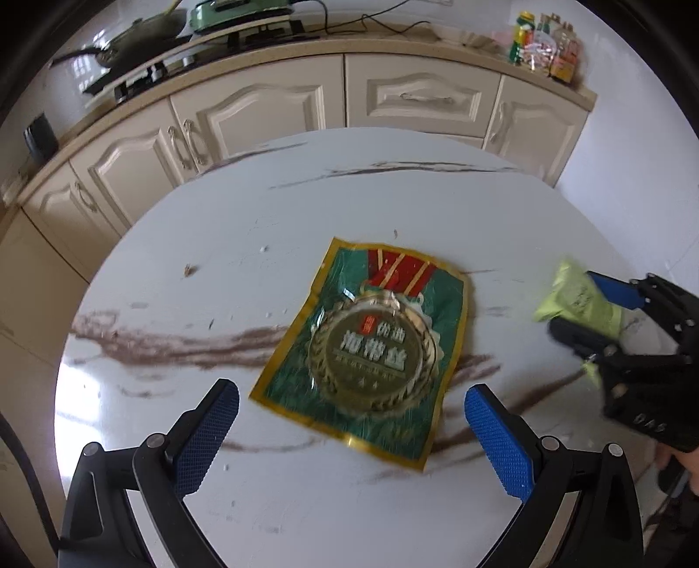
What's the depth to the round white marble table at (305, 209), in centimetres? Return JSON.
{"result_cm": 26.0}
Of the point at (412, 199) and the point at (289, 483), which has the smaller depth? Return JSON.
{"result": "point at (289, 483)"}
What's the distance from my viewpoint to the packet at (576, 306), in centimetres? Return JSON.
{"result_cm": 14.2}
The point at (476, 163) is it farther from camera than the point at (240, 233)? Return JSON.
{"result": true}
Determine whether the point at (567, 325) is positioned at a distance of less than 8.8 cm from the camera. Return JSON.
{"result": false}
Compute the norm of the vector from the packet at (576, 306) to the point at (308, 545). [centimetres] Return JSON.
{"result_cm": 23.1}
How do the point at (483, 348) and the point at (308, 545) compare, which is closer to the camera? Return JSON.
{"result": "point at (308, 545)"}
